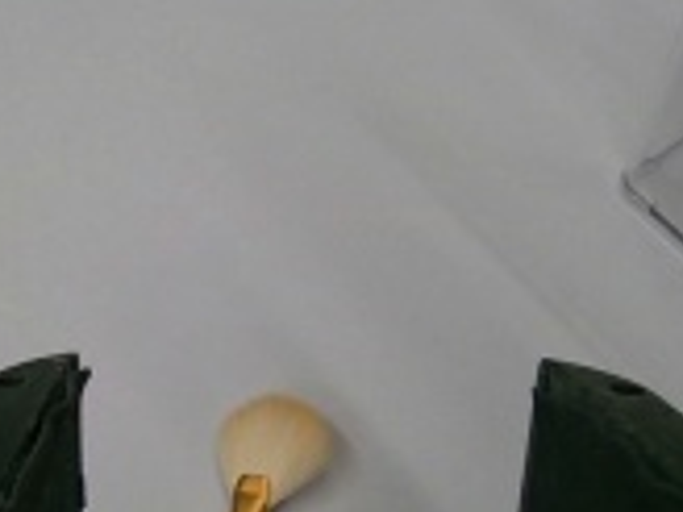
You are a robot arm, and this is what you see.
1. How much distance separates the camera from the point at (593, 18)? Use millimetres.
271
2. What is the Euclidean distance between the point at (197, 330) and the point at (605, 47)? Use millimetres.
137
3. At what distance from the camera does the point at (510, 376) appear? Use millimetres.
214
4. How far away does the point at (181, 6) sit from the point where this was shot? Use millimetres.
284
